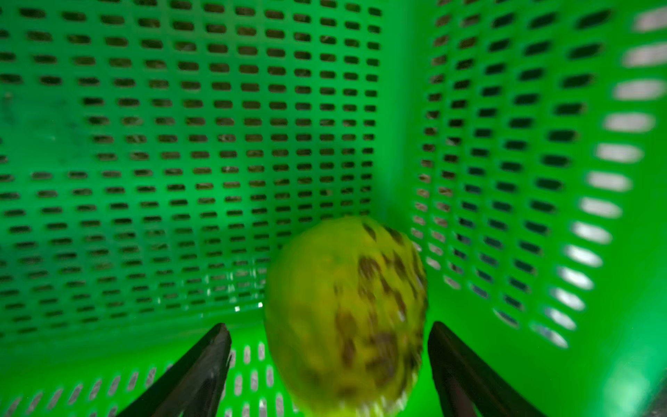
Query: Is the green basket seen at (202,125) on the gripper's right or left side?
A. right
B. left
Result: B.
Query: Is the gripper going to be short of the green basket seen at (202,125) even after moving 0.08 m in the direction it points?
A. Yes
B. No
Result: B.
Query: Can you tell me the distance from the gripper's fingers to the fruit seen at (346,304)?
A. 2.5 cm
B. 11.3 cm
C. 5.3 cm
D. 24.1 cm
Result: A.
